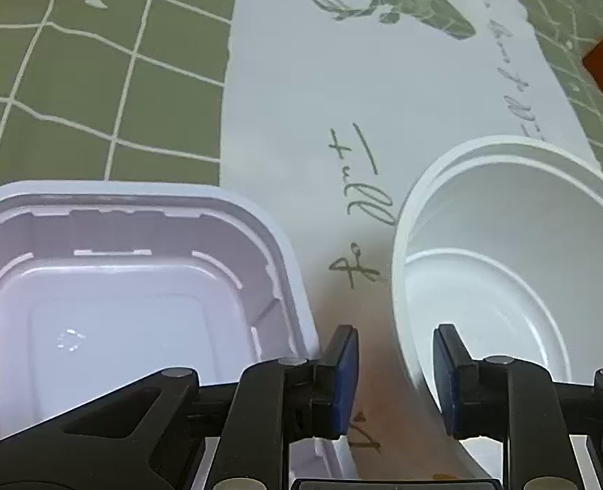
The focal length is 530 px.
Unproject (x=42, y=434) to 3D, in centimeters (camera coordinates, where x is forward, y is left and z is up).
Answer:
(7.3, 4.2, -3.0)

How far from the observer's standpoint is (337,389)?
0.350 ft

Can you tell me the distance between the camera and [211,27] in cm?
27.7

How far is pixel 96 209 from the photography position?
0.563 feet

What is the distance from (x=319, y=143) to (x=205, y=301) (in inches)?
4.30

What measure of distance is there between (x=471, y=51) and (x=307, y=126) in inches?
7.65

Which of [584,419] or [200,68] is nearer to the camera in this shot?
[584,419]

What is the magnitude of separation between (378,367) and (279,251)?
7.1 centimetres

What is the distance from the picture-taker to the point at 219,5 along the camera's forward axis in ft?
0.951

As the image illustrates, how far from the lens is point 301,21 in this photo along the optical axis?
313mm

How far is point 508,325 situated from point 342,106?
152 mm

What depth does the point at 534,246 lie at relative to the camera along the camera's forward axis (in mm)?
205

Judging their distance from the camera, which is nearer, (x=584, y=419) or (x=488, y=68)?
(x=584, y=419)

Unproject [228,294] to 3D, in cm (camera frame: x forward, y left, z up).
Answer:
(20.4, 2.8, -1.9)

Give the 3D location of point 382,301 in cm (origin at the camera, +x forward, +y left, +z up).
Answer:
(23.3, -3.5, -2.5)

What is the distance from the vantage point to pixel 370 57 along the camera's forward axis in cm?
32.4

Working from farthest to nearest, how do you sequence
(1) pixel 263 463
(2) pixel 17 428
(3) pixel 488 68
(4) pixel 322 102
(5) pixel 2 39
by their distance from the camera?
(3) pixel 488 68, (4) pixel 322 102, (5) pixel 2 39, (2) pixel 17 428, (1) pixel 263 463

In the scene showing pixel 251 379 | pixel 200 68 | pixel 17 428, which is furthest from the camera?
pixel 200 68

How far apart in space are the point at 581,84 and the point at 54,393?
1.659ft

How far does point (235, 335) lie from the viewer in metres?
0.198

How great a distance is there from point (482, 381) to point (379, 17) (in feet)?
1.033

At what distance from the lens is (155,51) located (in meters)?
0.250

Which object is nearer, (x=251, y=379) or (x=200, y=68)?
(x=251, y=379)
